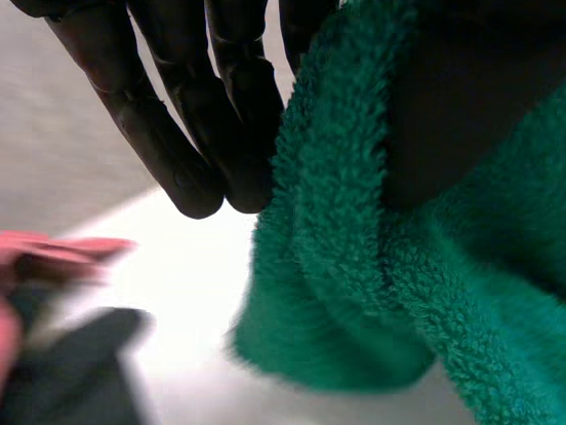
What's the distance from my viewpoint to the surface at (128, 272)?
41.7 centimetres
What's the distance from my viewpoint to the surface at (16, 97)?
51.8 centimetres
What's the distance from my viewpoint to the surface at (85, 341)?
30.5 centimetres
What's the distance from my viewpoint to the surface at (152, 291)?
37.0 centimetres
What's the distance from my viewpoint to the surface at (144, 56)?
58.5 centimetres
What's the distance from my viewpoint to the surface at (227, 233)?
42.4 centimetres
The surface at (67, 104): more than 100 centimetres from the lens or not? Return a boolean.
false
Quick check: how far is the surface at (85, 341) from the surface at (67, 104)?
37.3 centimetres
